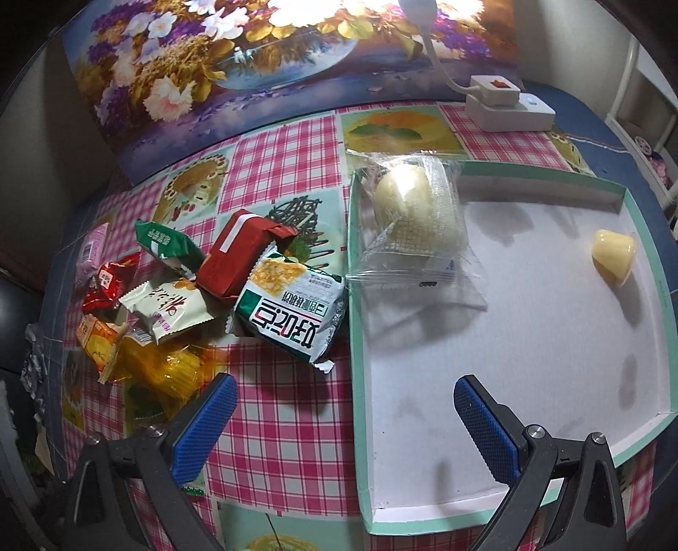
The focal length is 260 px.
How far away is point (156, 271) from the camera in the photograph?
223 mm

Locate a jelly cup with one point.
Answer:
[614,257]

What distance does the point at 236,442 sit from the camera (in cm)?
15.4

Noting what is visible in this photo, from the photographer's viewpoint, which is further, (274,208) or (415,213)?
(274,208)

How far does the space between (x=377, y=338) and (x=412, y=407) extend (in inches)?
1.87

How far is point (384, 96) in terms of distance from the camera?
9.26 inches

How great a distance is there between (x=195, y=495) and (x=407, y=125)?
0.400 m

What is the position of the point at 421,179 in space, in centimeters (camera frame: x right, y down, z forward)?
(4.5, -6.8, 13.4)

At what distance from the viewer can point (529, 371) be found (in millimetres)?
132

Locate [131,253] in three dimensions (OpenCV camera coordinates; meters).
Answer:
(-0.267, -0.057, 0.243)

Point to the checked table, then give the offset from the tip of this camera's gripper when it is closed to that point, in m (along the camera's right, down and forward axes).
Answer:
[287, 424], offset (-0.038, 0.046, 0.024)

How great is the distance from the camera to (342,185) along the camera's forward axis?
207mm

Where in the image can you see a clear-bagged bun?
(417, 212)

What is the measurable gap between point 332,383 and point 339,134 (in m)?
0.236

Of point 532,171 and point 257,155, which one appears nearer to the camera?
point 532,171

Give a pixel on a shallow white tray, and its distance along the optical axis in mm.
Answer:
(529, 382), 130 mm

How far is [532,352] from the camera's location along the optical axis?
135 mm

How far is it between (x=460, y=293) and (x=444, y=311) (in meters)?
0.017

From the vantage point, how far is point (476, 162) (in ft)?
0.514

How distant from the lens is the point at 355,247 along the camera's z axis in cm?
15.8

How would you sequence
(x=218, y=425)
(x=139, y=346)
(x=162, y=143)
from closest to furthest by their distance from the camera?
1. (x=218, y=425)
2. (x=139, y=346)
3. (x=162, y=143)
